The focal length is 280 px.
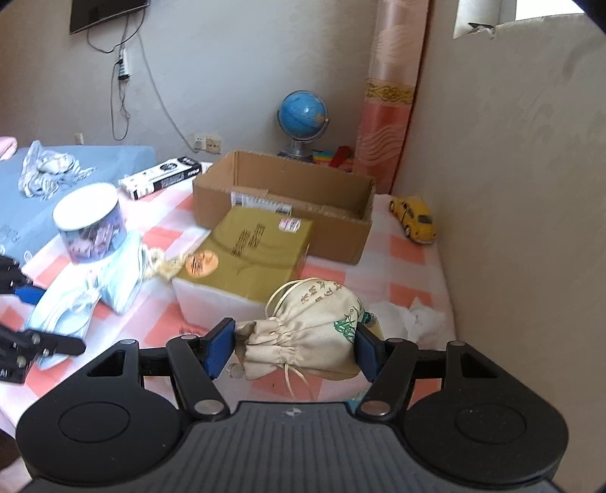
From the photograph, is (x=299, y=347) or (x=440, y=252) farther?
(x=440, y=252)

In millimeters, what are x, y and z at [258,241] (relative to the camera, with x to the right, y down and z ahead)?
(-33, -18, 265)

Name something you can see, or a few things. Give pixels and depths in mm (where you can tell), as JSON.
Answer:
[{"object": "open cardboard box", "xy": [283, 197]}, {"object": "checkered desk", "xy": [413, 261], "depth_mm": 365}, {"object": "gold tissue pack", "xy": [246, 257], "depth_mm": 246}, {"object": "beige drawstring pouch", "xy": [314, 335], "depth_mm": 123}, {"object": "yellow toy car", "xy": [413, 220], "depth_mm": 403}]

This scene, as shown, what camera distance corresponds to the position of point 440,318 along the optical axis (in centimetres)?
24.2

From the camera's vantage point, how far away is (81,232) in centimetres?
27.6

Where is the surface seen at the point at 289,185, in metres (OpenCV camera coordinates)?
(-0.005, -0.119, 0.440)

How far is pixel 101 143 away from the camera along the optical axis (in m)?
1.464

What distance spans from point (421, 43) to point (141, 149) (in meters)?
0.976

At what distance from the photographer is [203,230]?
376mm

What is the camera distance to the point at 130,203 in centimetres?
42.4

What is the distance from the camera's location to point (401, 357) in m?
0.081

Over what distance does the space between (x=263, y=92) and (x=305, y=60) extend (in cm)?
25.4

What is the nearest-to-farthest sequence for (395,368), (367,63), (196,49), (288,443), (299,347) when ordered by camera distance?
1. (288,443)
2. (395,368)
3. (299,347)
4. (367,63)
5. (196,49)

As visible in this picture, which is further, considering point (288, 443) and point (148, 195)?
point (148, 195)

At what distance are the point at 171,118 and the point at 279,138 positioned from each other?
63.0 centimetres

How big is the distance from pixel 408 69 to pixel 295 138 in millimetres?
580

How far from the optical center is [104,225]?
29.7 cm

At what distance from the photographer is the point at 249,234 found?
27.3 cm
